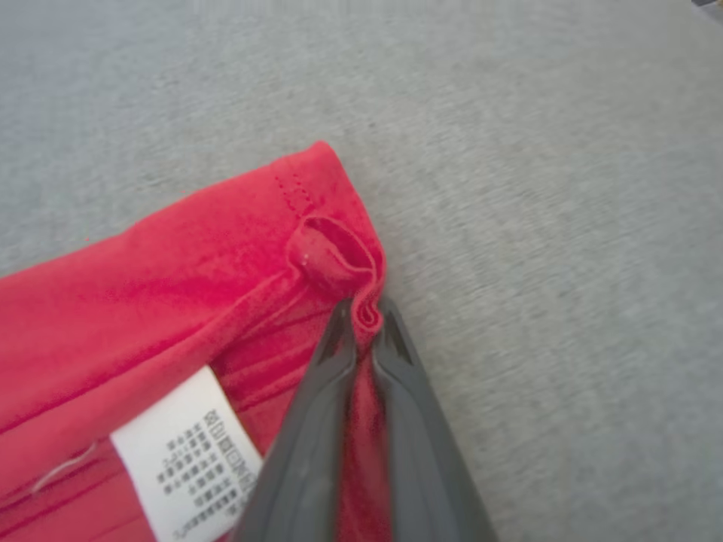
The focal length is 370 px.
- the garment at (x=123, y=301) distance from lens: 101 mm
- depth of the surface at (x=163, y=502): 76 mm
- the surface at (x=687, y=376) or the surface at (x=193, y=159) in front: the surface at (x=687, y=376)
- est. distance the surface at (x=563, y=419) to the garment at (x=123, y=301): 118 mm
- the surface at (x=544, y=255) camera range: 104 mm
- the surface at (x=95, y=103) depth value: 147 mm
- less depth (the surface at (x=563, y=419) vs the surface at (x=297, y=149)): the surface at (x=563, y=419)
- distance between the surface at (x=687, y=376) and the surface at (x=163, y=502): 129 mm
